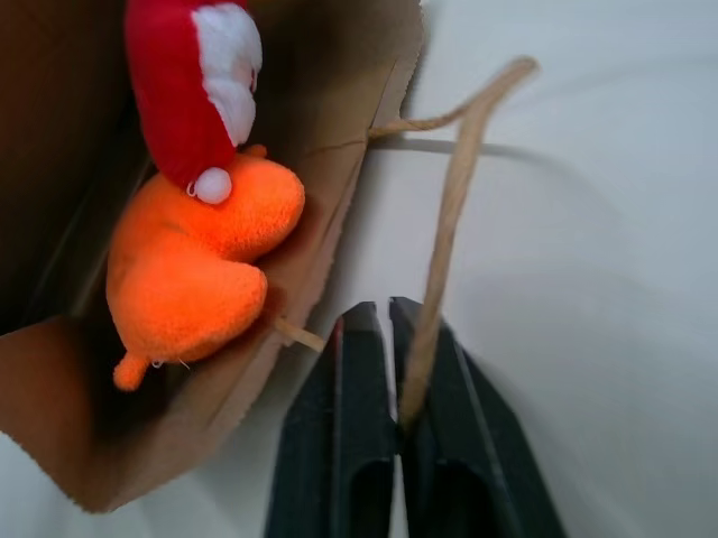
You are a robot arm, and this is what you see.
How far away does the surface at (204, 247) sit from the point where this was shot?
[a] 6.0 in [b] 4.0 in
[a] 6.0 in

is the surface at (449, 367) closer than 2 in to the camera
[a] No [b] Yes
[a] No

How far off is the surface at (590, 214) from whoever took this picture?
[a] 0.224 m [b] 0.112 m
[b] 0.112 m

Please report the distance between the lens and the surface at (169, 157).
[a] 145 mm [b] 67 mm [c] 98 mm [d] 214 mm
[a] 145 mm

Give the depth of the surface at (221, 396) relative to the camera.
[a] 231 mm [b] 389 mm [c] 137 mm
[c] 137 mm

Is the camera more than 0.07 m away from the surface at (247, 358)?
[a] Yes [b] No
[a] Yes

